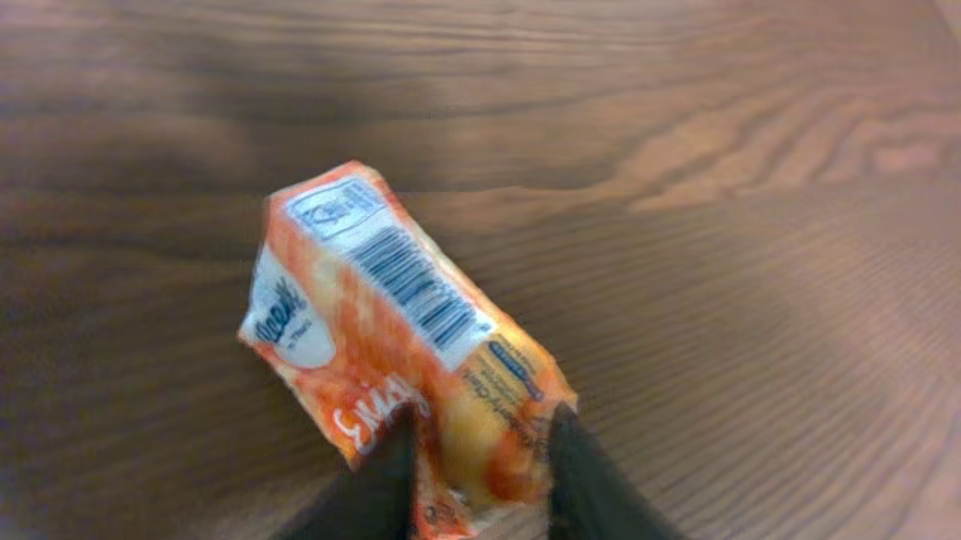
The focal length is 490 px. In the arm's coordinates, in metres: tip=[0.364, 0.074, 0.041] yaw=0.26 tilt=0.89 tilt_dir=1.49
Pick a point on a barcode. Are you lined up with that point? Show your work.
Barcode: at (439, 312)
Going straight down, the gripper lands at: (475, 446)
Offset right in the image: about -0.013 m
Offset up in the image: about 0.022 m
Image right, in the arm's axes = (cos(yaw), sin(yaw)) = (cos(0.26), sin(0.26)) = (0.966, 0.257)
Image up, in the arm's axes = (-sin(yaw), cos(yaw)) = (-0.257, 0.966)
Move = offset right * image right + offset up * image up = -0.013 * (0.966, 0.257) + 0.022 * (-0.257, 0.966) = (-0.018, 0.018) m
New position = tip + move = (0.364, 0.074) + (-0.018, 0.018) = (0.346, 0.092) m
Distance to move = sqrt((-0.018)^2 + 0.018^2) = 0.025 m
Lined up (within 0.02 m)? 0.025 >= 0.02, so no
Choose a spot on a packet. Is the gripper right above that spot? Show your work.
Packet: at (379, 332)
Going straight down, the gripper lands at: (475, 446)
Offset right in the image: about -0.022 m
Offset up in the image: about 0.019 m
Image right, in the arm's axes = (cos(yaw), sin(yaw)) = (cos(0.26), sin(0.26)) = (0.966, 0.257)
Image up, in the arm's axes = (-sin(yaw), cos(yaw)) = (-0.257, 0.966)
Move = offset right * image right + offset up * image up = -0.022 * (0.966, 0.257) + 0.019 * (-0.257, 0.966) = (-0.026, 0.013) m
New position = tip + move = (0.364, 0.074) + (-0.026, 0.013) = (0.338, 0.087) m
Distance to move = sqrt((-0.026)^2 + 0.013^2) = 0.029 m
Lined up (within 0.02 m)? 0.029 >= 0.02, so no
